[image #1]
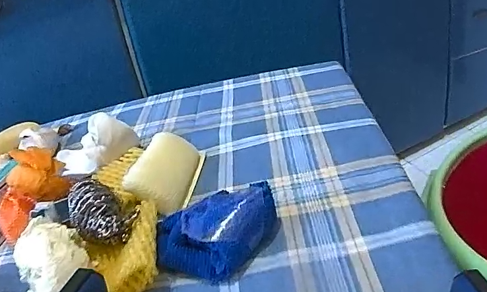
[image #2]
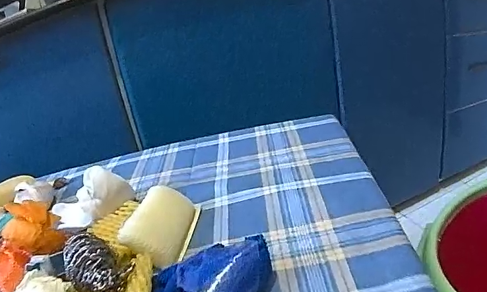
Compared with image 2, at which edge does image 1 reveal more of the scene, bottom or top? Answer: bottom
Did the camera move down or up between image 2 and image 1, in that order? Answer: down
